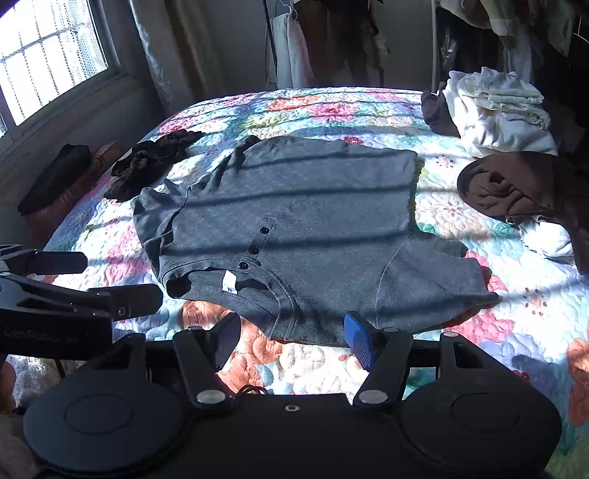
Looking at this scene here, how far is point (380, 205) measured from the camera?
0.437 m

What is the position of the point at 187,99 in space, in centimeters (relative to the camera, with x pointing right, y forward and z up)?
(-53.4, 117.0, 80.2)

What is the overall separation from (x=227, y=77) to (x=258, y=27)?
1.186 ft

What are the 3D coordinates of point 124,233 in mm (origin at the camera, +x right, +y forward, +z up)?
(-353, 504, 48)

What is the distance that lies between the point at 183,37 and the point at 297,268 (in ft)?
4.522

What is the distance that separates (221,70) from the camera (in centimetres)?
127.6

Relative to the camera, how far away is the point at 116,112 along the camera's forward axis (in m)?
1.007

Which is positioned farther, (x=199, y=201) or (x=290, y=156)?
(x=290, y=156)

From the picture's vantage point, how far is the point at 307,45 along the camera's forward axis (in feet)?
3.189

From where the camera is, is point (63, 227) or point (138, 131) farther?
point (138, 131)

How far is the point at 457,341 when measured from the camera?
7.9cm

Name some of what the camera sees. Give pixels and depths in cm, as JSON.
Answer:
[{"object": "small white label", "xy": [229, 282], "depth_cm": 36.4}, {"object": "brown garment", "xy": [515, 188], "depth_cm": 32.6}, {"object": "flowered quilt", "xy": [324, 107], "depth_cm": 75.0}]

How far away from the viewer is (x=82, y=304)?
9.2 cm

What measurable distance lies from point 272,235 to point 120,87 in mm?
1303

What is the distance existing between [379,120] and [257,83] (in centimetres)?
102.6

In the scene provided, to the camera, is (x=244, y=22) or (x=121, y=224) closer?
(x=121, y=224)

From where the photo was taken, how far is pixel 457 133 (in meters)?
0.555

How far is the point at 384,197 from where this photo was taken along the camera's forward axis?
447 millimetres
